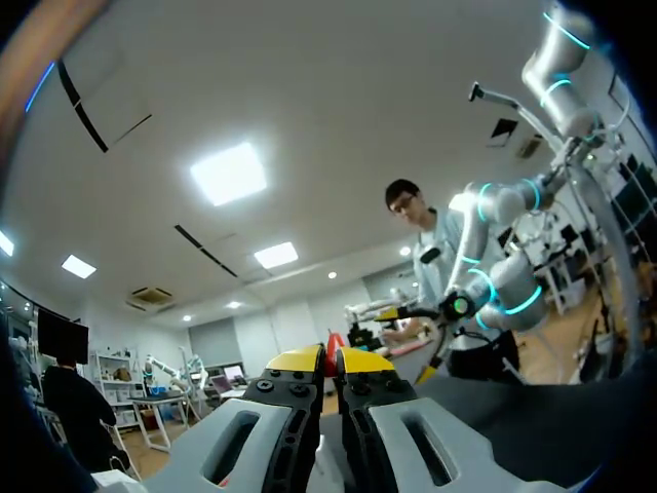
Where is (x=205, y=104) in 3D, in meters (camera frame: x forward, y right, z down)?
(1.092, -0.924, -1.083)

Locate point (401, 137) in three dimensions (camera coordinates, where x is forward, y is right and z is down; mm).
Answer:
(2054, 746, -1276)

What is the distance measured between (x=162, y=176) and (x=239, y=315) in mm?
4453

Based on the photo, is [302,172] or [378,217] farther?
[378,217]

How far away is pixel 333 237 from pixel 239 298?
243.2 centimetres

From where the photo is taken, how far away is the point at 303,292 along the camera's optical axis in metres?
5.204

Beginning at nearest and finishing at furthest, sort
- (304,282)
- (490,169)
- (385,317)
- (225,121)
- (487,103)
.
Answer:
(385,317), (225,121), (487,103), (490,169), (304,282)

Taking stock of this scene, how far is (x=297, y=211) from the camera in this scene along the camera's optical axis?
2.640m

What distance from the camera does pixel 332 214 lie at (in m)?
2.955

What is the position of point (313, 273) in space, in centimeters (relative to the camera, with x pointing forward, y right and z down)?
(441.0, -40.6, 40.4)

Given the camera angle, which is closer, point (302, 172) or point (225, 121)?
point (225, 121)

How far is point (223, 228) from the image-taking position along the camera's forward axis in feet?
7.838

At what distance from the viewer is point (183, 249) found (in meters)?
2.375

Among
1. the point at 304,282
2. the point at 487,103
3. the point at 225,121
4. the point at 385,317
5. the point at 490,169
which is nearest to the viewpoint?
the point at 385,317

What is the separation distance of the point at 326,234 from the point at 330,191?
96.4 centimetres

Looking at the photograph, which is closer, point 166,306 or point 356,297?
point 166,306

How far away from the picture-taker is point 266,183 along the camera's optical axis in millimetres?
2076

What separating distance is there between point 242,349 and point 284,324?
4.444 ft

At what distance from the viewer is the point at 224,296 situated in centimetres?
389.1

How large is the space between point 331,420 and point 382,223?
337.6 cm

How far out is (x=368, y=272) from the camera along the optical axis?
528.7 cm

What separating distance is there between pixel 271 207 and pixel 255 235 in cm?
55.2

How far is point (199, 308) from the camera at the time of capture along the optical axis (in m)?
4.028
